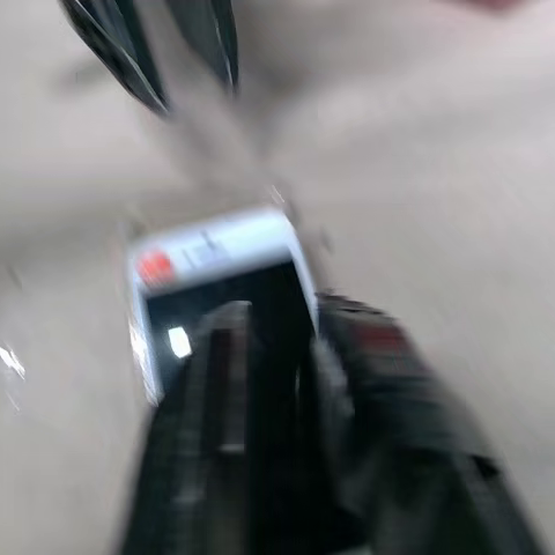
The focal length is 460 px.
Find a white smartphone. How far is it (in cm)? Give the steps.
Pixel: (193, 268)
Edge pixels: (137, 322), (308, 270)
Apparent size = √((308 - 137)² + (322 - 270)²) = 179 px
Physical size ≈ 5.1 cm
Depth = focal length × physical size / apparent size = 460 × 5.1 / 179 = 13.1 cm
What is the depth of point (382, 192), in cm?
16.8
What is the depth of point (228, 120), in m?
0.18
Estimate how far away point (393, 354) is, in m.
0.07
